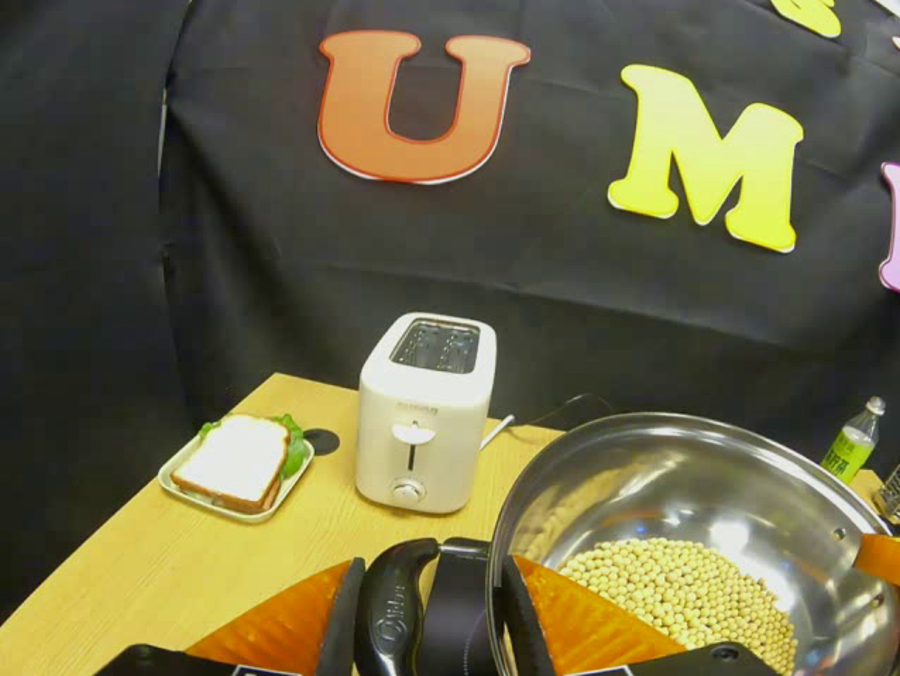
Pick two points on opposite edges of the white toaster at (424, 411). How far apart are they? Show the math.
True span ~ 10.9 cm
Edge pixels: (359, 400), (484, 422)
Span in the image = sqrt((484 - 359)**2 + (422 - 400)**2) = 127 px
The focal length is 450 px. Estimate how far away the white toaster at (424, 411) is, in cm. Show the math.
Depth = focal length * true span / span in the image = 450 * 10.9 / 127 = 38.6 cm
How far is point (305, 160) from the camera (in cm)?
56.7
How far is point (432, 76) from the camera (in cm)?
52.2
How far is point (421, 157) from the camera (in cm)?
56.8
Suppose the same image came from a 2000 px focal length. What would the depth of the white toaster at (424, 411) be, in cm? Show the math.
Depth = focal length * true span / span in the image = 2000 * 10.9 / 127 = 171.7 cm
